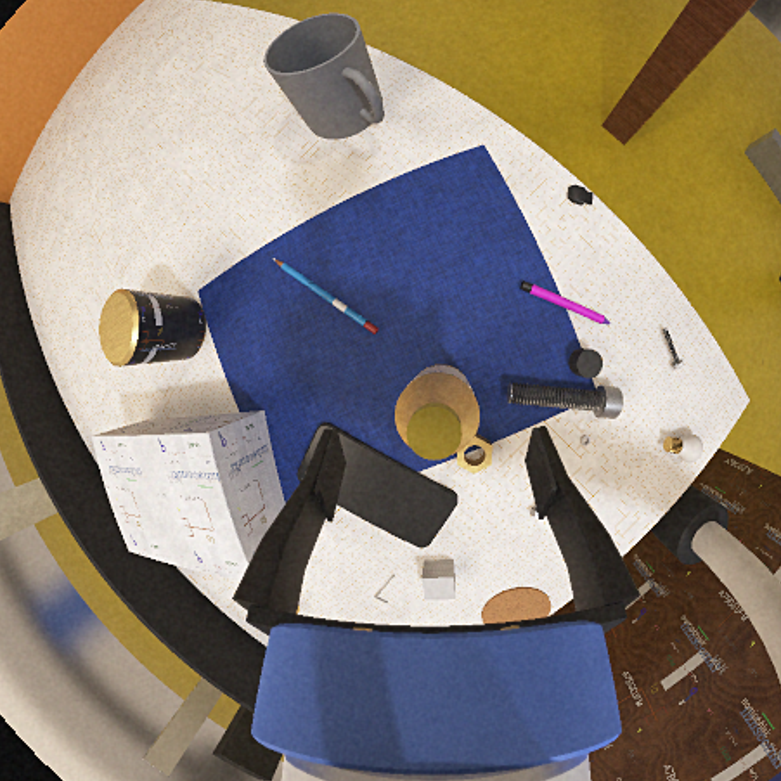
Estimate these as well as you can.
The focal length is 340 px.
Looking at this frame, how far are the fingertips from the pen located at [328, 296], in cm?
The gap between the jaw tips and the pen located at [328, 296] is about 21.9 cm.

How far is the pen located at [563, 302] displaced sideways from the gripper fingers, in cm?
To be in line with the pen located at [563, 302], the fingertips should slide 12.1 cm to the right.

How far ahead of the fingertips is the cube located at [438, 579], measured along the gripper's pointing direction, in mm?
In the gripper's forward direction, the gap from the tips to the cube located at [438, 579] measures 35 mm.

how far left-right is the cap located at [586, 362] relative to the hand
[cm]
For the fingers to line up with the cap located at [586, 362], the hand should shift 13.8 cm to the right.

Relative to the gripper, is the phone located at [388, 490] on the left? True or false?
True

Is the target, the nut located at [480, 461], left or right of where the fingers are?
The nut located at [480, 461] lies to the gripper's right.

